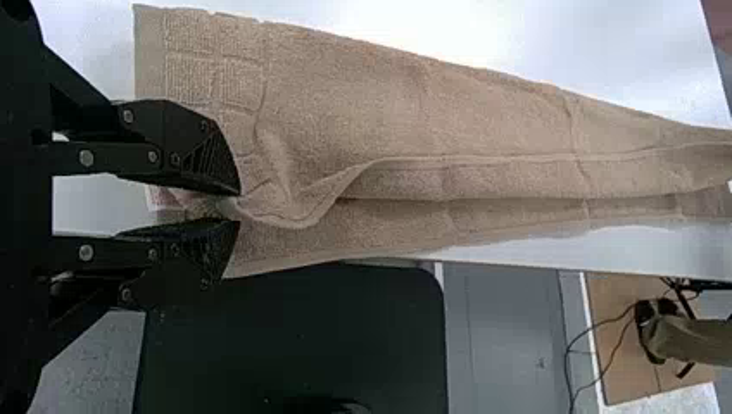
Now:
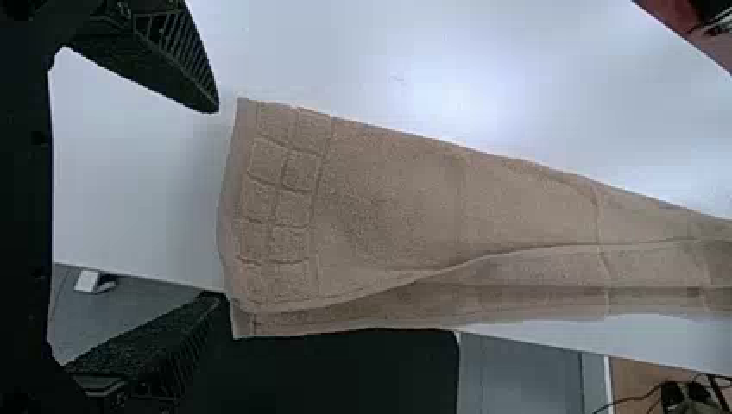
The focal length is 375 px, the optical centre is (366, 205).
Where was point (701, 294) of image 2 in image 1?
[676, 200]
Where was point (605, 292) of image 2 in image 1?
[584, 205]
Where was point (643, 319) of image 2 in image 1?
[622, 229]
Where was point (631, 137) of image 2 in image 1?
[600, 44]
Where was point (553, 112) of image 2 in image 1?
[518, 19]
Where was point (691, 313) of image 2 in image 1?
[667, 219]
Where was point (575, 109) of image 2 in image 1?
[542, 15]
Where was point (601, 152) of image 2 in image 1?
[571, 61]
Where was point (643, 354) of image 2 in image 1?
[624, 263]
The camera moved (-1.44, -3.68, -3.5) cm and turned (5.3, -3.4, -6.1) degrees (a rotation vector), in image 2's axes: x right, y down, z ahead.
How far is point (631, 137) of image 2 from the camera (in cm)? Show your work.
Same point in image 1: (600, 44)
Lens distortion: small
With the camera's turn undone = (600, 44) rotated by (-5.3, 3.4, 6.1) degrees = (638, 105)
Disparity in y = 105 - 137 = -32 px
Pixels from centre = 105 - 205 = -100 px
Depth = (focal length * move down - pixels from centre * move ahead) / disparity = (375 * (-3.68) - (-100) * (-3.5)) / (-32) = (-1380 - 350) / (-32) = -1730 / (-32) = 54.1 cm
